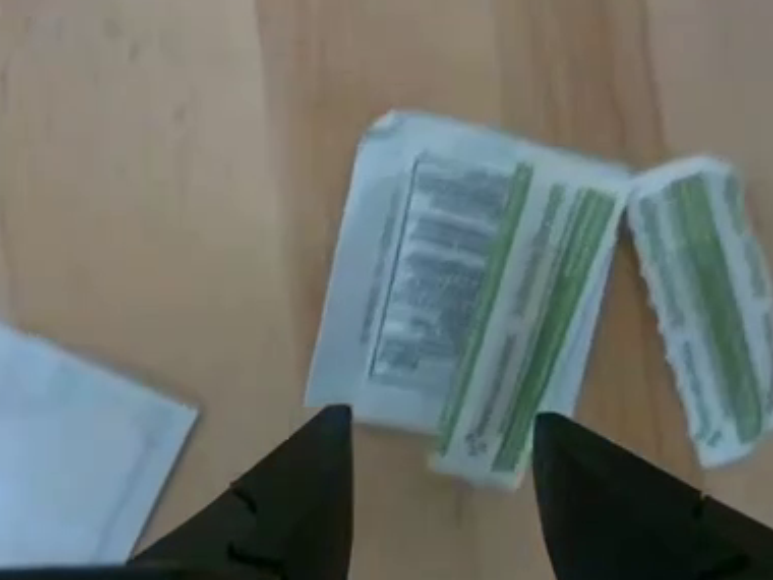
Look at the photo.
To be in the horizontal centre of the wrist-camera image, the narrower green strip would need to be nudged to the left.
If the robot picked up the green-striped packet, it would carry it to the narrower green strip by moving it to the right in the frame.
